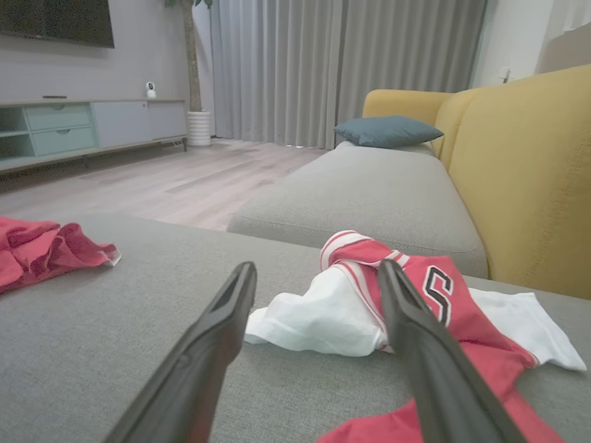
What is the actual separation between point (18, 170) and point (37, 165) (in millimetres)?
155

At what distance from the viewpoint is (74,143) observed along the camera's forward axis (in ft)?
7.060

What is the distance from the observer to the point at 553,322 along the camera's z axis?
27.4 cm

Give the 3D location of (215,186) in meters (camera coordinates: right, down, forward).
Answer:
(-0.534, -0.233, 2.087)

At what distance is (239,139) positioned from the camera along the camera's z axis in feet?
13.777

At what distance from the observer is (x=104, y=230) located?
498mm

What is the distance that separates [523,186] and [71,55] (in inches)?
119.89

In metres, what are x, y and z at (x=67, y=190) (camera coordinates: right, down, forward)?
(-1.382, -0.186, 1.910)

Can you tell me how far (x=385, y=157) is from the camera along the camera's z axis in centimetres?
125.1

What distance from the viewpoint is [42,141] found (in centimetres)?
196.8

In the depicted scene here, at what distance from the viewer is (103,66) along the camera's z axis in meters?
2.644

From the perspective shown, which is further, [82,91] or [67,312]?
[82,91]

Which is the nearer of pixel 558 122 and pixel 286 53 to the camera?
pixel 558 122

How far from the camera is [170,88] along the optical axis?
3.362 metres

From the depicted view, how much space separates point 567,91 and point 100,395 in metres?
0.709

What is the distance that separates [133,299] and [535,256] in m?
0.576

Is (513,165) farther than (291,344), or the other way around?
(513,165)

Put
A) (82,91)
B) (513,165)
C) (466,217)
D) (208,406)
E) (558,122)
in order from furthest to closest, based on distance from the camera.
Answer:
1. (82,91)
2. (466,217)
3. (513,165)
4. (558,122)
5. (208,406)

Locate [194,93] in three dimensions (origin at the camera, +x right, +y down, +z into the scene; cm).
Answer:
(-107.8, -136.9, 341.5)

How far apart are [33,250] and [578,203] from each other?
0.707m

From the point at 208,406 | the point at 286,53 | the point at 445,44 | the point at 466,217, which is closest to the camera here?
the point at 208,406

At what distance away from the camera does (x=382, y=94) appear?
2717 millimetres

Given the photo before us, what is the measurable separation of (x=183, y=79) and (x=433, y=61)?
267.6 cm
